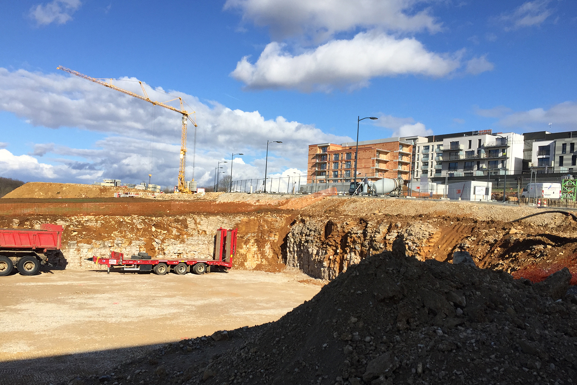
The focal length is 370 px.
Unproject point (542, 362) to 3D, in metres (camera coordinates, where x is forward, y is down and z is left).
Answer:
(5.45, 2.51, -3.73)

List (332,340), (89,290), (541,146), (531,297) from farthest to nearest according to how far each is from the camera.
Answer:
(541,146)
(89,290)
(531,297)
(332,340)

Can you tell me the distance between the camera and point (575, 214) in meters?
22.4

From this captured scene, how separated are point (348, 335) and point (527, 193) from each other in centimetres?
4577

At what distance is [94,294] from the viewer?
19.1 metres

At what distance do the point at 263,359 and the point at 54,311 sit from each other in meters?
13.0

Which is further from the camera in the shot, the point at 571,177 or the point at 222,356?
the point at 571,177

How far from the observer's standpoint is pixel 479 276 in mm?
8086

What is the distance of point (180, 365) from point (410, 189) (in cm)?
3894

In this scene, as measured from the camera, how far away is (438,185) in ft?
165

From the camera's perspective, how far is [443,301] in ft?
22.3

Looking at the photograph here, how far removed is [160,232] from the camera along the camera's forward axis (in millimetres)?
30141

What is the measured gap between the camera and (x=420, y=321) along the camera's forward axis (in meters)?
6.47

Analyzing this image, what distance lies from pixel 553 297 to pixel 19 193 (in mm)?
81529

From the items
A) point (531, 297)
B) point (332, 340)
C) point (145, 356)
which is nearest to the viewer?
point (332, 340)

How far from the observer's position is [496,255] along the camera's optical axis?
19.8m

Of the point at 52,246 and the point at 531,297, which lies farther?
the point at 52,246

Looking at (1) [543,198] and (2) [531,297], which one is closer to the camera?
(2) [531,297]

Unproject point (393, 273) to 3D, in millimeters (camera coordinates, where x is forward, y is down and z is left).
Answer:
(7340, 1606, -2082)

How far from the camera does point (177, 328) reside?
14.1 meters

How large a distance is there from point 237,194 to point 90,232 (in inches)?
1229

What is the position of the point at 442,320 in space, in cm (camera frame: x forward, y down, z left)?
(641, 221, -267)

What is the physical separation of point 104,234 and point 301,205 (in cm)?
2025
